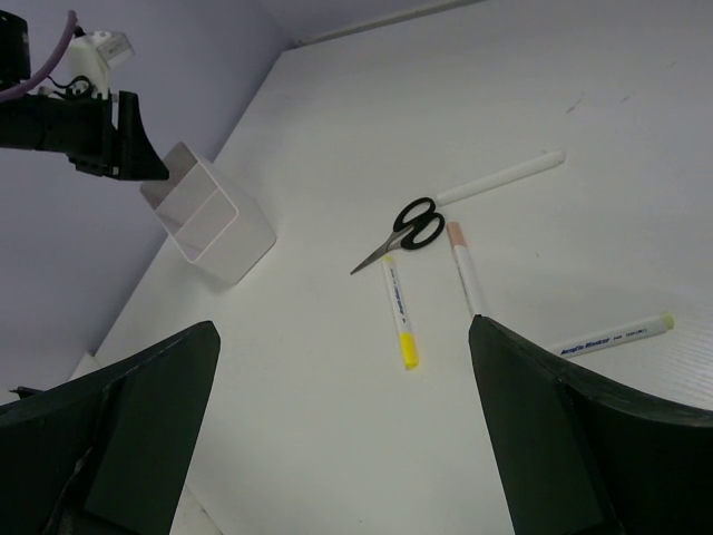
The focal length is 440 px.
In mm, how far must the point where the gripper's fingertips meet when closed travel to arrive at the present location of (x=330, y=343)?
304

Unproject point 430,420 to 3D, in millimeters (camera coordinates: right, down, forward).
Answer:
(57, 118, 347)

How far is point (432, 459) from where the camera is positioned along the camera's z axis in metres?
0.33

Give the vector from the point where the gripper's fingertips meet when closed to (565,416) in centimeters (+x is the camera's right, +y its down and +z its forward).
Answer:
(4.3, 0.8, -6.9)

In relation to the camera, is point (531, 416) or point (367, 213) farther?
point (367, 213)

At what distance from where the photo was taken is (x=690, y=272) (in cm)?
28.8

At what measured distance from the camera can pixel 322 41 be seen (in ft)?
2.66

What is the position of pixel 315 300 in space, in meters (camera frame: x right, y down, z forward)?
(-0.048, 0.033, 0.490)

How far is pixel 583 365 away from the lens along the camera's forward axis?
0.985ft

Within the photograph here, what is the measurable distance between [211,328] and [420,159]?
399mm

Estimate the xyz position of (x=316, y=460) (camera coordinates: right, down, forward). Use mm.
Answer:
(-37, 170, 392)

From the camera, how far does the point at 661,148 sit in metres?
0.34

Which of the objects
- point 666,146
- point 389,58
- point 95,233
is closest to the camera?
point 666,146

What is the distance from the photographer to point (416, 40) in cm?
62.1

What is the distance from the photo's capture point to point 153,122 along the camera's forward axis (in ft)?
2.52

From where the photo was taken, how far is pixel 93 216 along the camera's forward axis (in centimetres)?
73.7

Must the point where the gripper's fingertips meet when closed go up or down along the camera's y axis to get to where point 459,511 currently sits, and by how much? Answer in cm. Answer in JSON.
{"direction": "down", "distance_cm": 14.8}

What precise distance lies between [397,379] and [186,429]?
10.96 inches

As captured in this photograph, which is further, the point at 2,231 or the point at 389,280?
the point at 2,231

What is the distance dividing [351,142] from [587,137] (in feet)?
1.00

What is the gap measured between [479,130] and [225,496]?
1.492 ft

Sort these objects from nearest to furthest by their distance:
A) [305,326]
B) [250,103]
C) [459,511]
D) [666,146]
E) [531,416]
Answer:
1. [531,416]
2. [459,511]
3. [666,146]
4. [305,326]
5. [250,103]

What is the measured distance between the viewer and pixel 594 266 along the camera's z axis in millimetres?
326

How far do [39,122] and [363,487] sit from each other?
45.3 centimetres

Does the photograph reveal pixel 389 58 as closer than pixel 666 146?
No

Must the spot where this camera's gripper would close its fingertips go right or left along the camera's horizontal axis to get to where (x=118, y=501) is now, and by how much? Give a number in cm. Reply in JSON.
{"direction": "left", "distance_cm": 4.3}

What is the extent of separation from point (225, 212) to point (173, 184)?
0.353 ft
